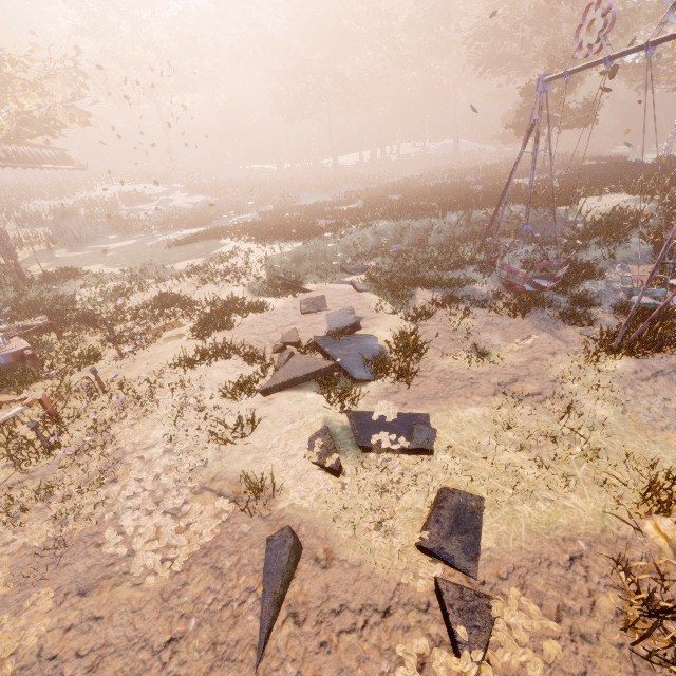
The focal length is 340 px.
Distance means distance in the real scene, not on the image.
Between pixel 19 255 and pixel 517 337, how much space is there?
3441 cm

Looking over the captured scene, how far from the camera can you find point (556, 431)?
19.8 feet

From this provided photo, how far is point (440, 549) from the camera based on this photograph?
174 inches

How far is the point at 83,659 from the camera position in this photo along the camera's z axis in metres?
3.82

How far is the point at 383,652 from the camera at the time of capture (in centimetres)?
367

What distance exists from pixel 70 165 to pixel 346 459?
42398 millimetres

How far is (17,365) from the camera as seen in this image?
33.0 ft

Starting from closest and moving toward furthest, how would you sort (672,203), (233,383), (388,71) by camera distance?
(233,383) → (672,203) → (388,71)

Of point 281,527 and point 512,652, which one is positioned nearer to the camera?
point 512,652

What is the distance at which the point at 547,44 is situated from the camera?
33.8 meters

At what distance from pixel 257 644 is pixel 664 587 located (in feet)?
15.3

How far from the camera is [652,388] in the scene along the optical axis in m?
6.70

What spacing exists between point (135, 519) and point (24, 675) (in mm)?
1838

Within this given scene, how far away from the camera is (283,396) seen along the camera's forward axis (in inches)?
317

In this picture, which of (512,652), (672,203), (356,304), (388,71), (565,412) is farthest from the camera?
(388,71)

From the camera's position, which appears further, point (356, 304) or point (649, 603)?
point (356, 304)

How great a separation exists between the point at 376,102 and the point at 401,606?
3461 inches

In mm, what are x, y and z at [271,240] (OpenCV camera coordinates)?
(-4034, -5971, 20656)

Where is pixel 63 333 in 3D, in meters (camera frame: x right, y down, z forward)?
(-10.50, -0.18, 12.95)

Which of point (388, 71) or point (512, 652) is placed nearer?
point (512, 652)

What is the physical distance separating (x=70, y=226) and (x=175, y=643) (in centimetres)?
3661

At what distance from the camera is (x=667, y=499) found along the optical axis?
4.48 metres

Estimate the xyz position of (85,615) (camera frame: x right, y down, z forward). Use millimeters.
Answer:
(-3117, 3416, 4164)
